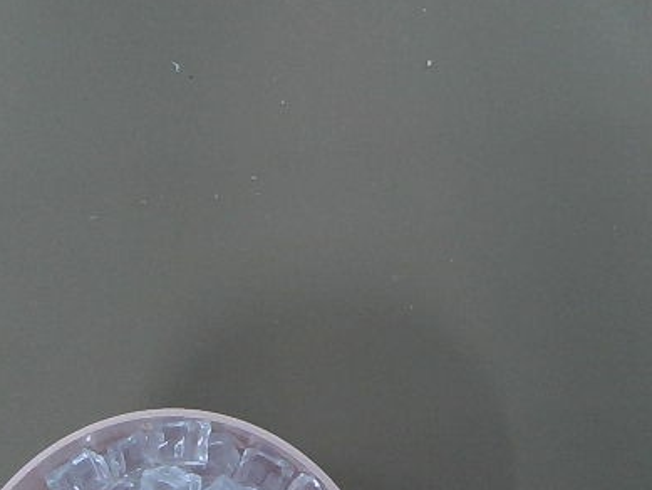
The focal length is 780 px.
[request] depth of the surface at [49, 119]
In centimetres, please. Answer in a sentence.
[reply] I'd estimate 47.7 cm.
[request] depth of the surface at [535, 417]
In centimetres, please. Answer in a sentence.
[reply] I'd estimate 44.3 cm.
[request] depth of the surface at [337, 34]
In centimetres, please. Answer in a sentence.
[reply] I'd estimate 48.0 cm.
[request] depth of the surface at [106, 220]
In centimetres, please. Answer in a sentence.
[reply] I'd estimate 46.8 cm.
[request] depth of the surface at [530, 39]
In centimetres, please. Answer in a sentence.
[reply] I'd estimate 47.6 cm.
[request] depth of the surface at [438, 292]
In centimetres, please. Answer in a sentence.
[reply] I'd estimate 45.5 cm.
